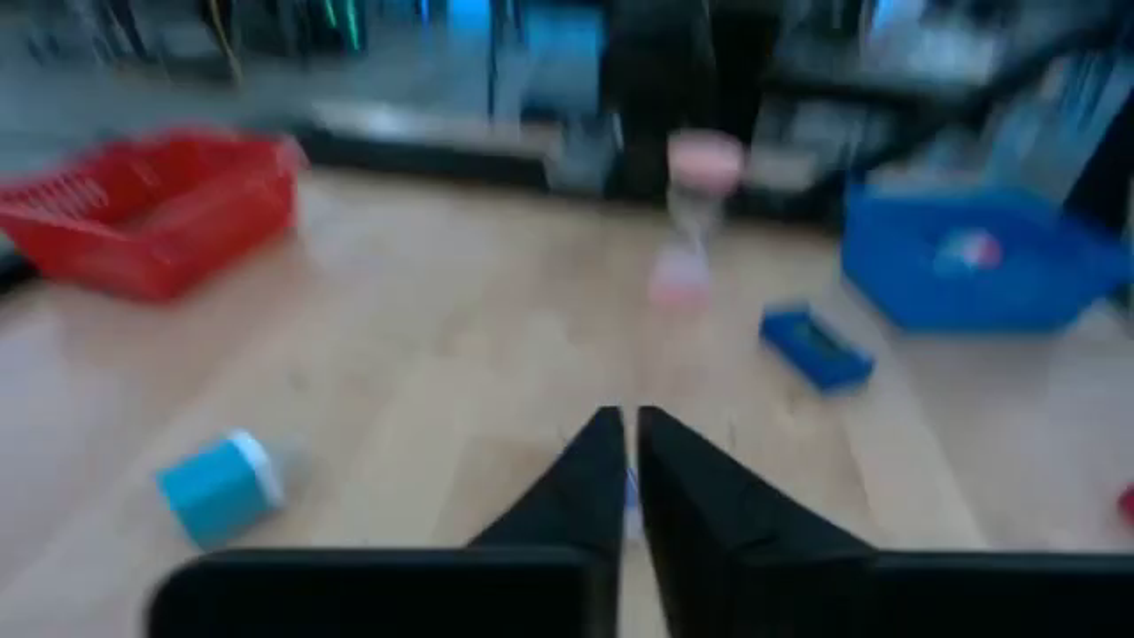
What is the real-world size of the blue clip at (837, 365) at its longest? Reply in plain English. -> I'd guess 6.5 cm.
